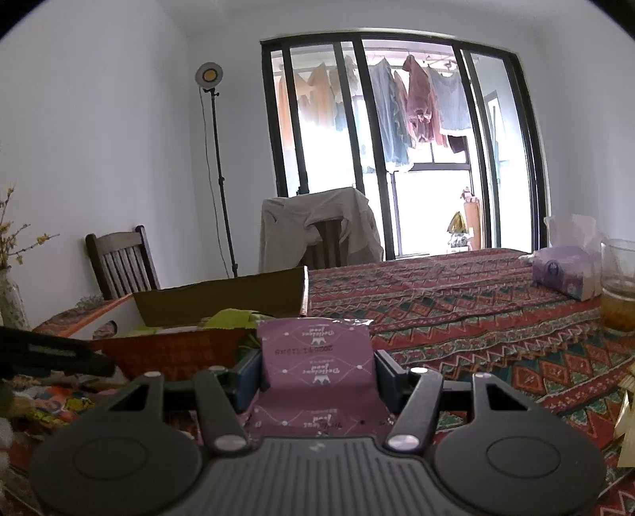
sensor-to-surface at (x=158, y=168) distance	1.4 m
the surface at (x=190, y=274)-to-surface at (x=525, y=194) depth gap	0.3 m
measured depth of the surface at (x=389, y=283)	0.6 m
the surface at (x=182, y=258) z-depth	1.7 m
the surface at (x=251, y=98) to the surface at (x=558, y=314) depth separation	1.5 m
